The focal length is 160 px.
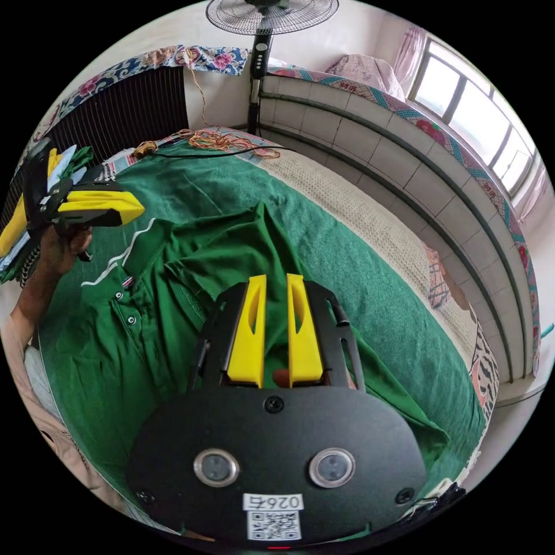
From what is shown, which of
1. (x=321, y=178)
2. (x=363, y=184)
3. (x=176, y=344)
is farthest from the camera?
(x=363, y=184)

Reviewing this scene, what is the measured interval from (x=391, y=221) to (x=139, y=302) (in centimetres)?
73.1

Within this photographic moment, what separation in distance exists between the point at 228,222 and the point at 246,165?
27.8cm

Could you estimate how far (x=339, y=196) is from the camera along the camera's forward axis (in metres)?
0.477

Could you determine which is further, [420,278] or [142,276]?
[420,278]

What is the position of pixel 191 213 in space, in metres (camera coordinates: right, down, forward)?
(-0.231, -0.177, 0.365)

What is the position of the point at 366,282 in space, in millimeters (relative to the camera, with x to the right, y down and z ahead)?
(180, 4, 310)

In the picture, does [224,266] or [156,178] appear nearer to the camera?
[224,266]

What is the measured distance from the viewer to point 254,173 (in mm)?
425

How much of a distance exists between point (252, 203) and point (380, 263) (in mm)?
336

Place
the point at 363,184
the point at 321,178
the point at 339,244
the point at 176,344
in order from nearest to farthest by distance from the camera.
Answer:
the point at 176,344
the point at 339,244
the point at 321,178
the point at 363,184

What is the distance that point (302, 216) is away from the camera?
1.194 ft

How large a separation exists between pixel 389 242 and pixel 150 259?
63.0cm

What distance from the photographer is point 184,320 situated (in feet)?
0.798

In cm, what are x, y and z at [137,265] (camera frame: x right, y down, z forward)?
(-30.1, -3.3, 26.4)

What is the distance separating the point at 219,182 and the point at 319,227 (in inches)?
11.63

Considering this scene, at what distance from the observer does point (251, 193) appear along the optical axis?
372mm

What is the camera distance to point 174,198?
38.6 centimetres

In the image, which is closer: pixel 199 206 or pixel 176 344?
pixel 176 344

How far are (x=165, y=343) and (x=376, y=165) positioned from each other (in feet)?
4.457

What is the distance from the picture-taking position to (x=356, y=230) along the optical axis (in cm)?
42.7

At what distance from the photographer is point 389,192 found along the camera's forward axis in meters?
0.884

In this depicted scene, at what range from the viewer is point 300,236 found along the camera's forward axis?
0.338 m
